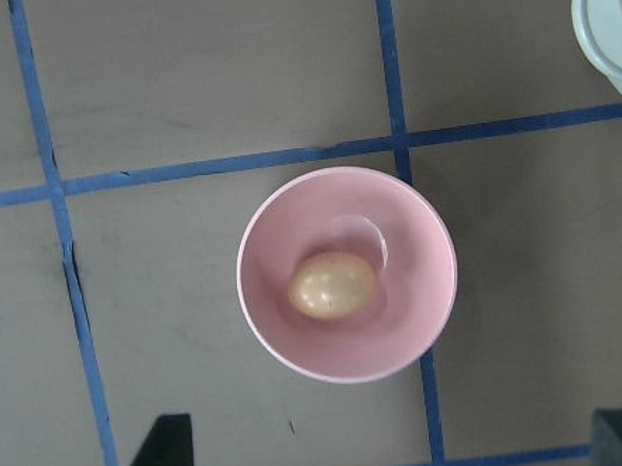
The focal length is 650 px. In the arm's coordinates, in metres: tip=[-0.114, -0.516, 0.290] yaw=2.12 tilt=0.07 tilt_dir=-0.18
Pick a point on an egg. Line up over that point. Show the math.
Egg: at (334, 283)
Where the gripper would land: (374, 214)
Error right in the image ≈ -0.026 m
Error up in the image ≈ -0.040 m
Image right, in the arm's axes = (cos(yaw), sin(yaw)) = (cos(2.12), sin(2.12)) = (-0.522, 0.853)
Image up, in the arm's axes = (-sin(yaw), cos(yaw)) = (-0.853, -0.522)
Move = error right * image right + error up * image up = -0.026 * (-0.522, 0.853) + (-0.040) * (-0.853, -0.522) = (0.048, -0.001) m
New position = tip + move = (-0.114, -0.516) + (0.048, -0.001) = (-0.066, -0.517) m
Length of the move = sqrt(0.048^2 + (-0.001)^2) = 0.048 m
Lined up already (within 0.02 m)? 0.048 >= 0.02, so no
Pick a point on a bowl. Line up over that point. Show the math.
Bowl: at (356, 211)
Where the gripper would land: (374, 214)
Error right in the image ≈ -0.012 m
Error up in the image ≈ 0.001 m
Image right, in the arm's axes = (cos(yaw), sin(yaw)) = (cos(2.12), sin(2.12)) = (-0.522, 0.853)
Image up, in the arm's axes = (-sin(yaw), cos(yaw)) = (-0.853, -0.522)
Move = error right * image right + error up * image up = -0.012 * (-0.522, 0.853) + 0.001 * (-0.853, -0.522) = (0.005, -0.011) m
New position = tip + move = (-0.114, -0.516) + (0.005, -0.011) = (-0.109, -0.527) m
Length of the move = sqrt(0.005^2 + (-0.011)^2) = 0.012 m
Lined up already (within 0.02 m)? 0.012 < 0.02, so yes
